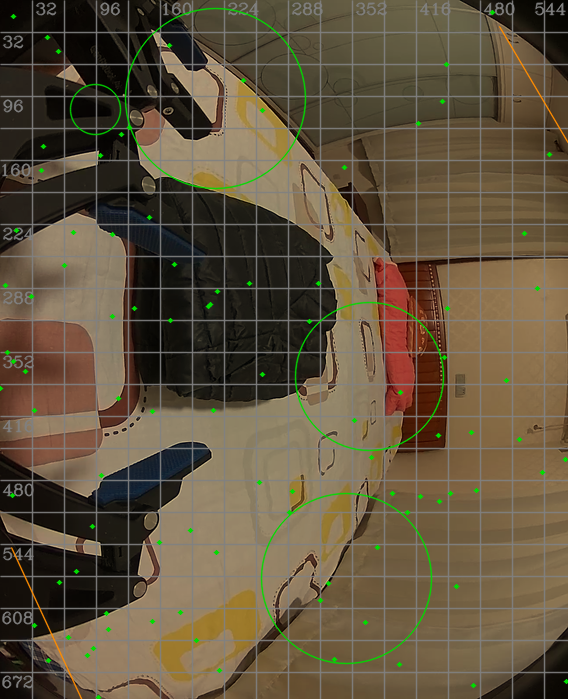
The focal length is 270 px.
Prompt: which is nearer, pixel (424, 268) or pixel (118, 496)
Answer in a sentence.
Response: I'd say pixel (118, 496).

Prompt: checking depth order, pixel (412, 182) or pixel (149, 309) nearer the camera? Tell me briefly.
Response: Pixel (149, 309), I think.

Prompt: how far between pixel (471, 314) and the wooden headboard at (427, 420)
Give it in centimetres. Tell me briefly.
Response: Around 81 cm, point to point.

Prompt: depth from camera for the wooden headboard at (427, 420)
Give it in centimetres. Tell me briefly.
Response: 160 cm from the camera.

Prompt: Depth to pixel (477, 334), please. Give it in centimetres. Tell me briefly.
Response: About 146 cm.

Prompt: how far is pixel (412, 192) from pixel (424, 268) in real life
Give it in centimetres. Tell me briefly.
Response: Best guess: 58 cm.

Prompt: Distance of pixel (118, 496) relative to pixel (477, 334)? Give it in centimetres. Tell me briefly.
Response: 203 cm

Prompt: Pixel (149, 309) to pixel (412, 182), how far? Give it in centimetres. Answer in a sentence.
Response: It's about 206 cm.

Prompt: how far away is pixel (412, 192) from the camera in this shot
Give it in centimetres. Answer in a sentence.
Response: The depth is 148 cm.

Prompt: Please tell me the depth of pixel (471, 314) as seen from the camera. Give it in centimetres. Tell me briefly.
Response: 147 cm.

